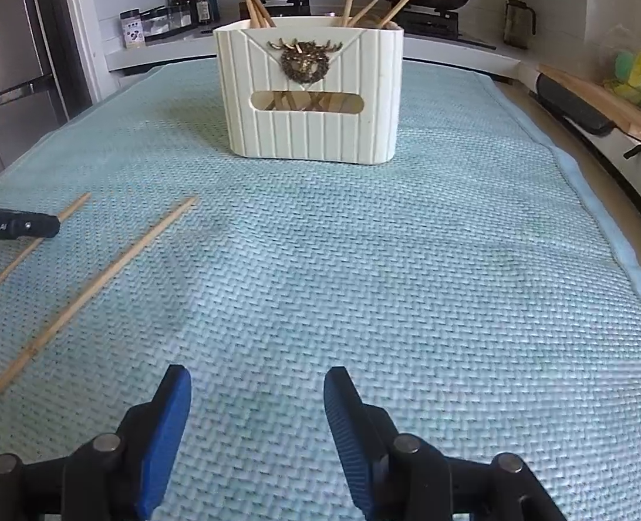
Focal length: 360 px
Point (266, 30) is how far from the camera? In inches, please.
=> 9.6
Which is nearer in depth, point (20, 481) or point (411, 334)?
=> point (20, 481)
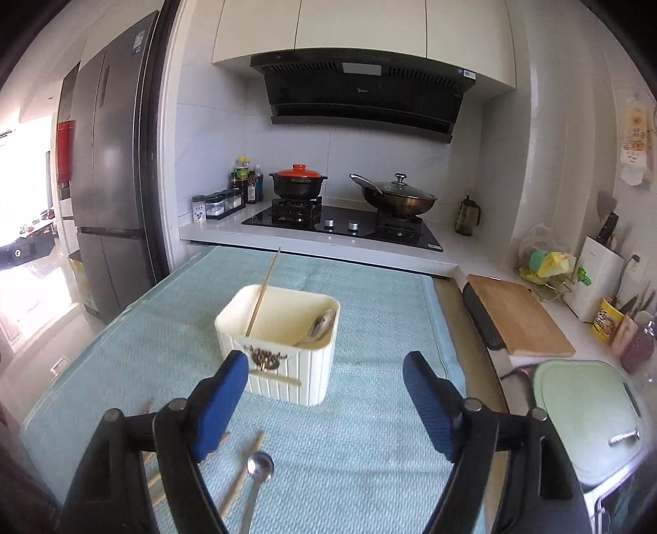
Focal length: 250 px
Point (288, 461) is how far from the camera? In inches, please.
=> 10.6
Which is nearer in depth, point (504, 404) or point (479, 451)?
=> point (479, 451)
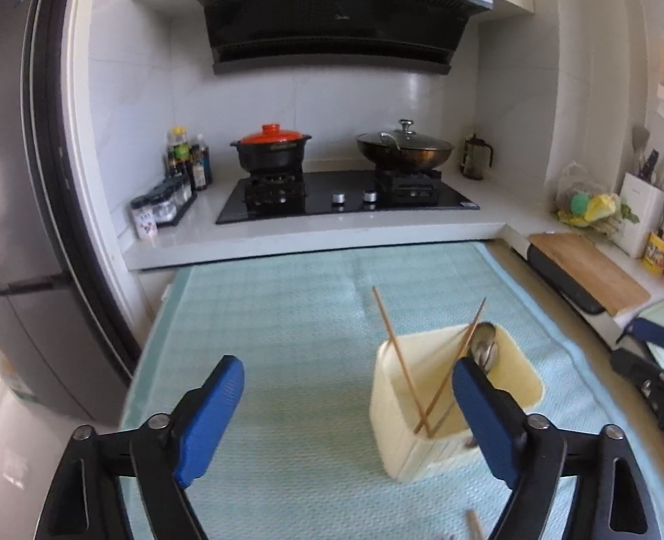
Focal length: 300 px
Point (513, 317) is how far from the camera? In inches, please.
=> 19.7
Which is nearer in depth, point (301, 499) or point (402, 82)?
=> point (301, 499)
